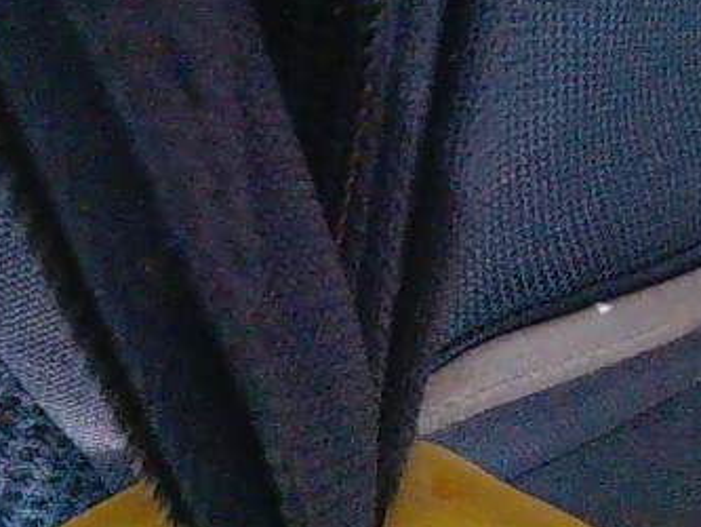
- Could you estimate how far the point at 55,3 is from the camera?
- The point at 55,3 has a depth from the camera of 5.0 cm.
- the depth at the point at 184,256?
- The picture puts the point at 184,256 at a depth of 5.8 cm.
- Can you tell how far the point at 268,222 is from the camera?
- The estimated depth of the point at 268,222 from the camera is 6.3 cm.
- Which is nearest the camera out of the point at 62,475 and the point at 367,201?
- Between the point at 62,475 and the point at 367,201, the one that comes first in depth is the point at 367,201.
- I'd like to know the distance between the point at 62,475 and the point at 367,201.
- The direct distance between the point at 62,475 and the point at 367,201 works out to 6.3 cm.
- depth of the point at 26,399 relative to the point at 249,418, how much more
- The distance from the camera to the point at 26,399 exceeds that to the point at 249,418 by 4.2 cm.
